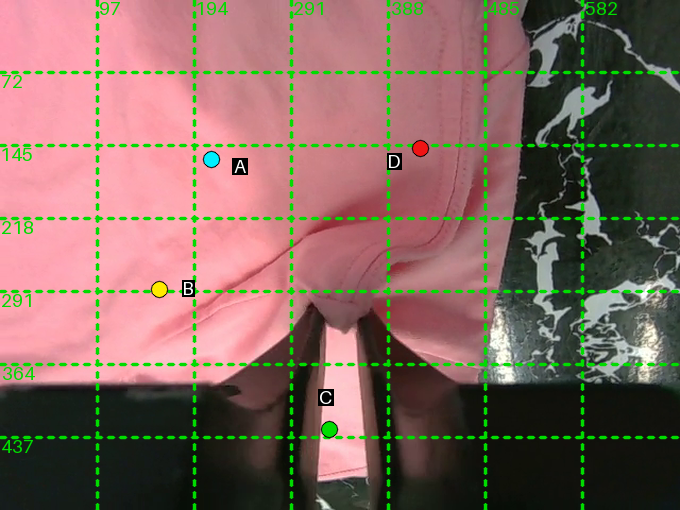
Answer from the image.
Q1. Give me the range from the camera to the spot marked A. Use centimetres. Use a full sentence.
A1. The spot marked A appears at a camera distance of 14.5 cm.

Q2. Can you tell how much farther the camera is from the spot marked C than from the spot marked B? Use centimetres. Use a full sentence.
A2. Depth-wise, the spot marked C exceeds the spot marked B by 3.4 cm.

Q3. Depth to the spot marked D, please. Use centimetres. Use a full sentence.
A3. From the viewpoint of this photo, the spot marked D is 13.0 cm away.

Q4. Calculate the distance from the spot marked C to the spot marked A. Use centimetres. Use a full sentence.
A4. Between the spot marked C and the spot marked A, the distance is 15.1 cm.

